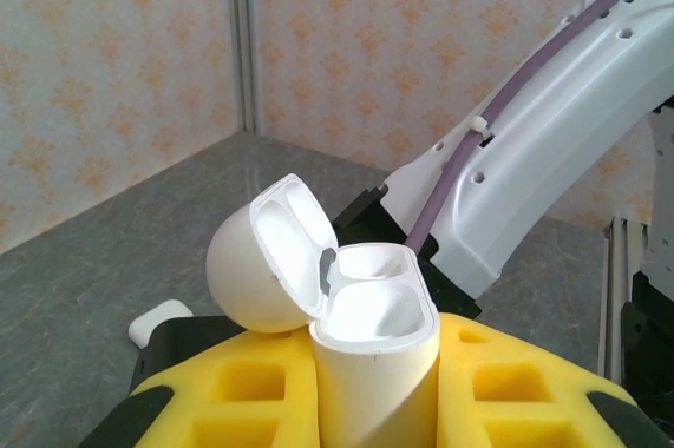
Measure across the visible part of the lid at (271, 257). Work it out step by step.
Real size ≈ 2.0 cm
Opposite edges: (237, 211), (316, 318)
Apparent size = √((316 - 237)² + (318 - 211)²) = 133 px
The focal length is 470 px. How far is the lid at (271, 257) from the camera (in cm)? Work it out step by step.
Depth = focal length · real size / apparent size = 470 · 2.0 / 133 = 7.1 cm
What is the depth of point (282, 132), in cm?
98.6
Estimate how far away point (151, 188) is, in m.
0.746
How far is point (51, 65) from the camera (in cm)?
61.5
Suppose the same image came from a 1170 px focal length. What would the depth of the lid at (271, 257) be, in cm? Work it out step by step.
Depth = focal length · real size / apparent size = 1170 · 2.0 / 133 = 17.6 cm
